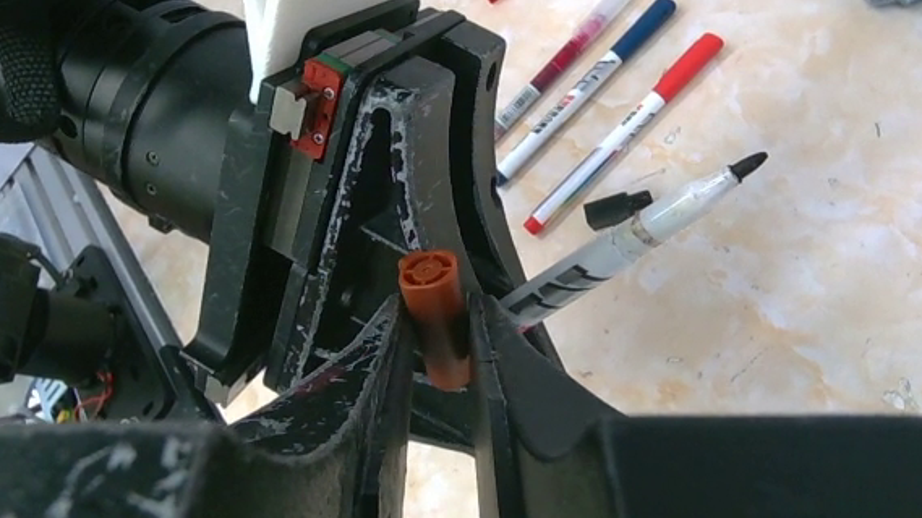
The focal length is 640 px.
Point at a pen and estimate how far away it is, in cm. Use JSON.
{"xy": [707, 47], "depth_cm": 32.9}
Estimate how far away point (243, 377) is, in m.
0.163
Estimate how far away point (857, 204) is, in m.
0.279
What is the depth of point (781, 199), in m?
0.295
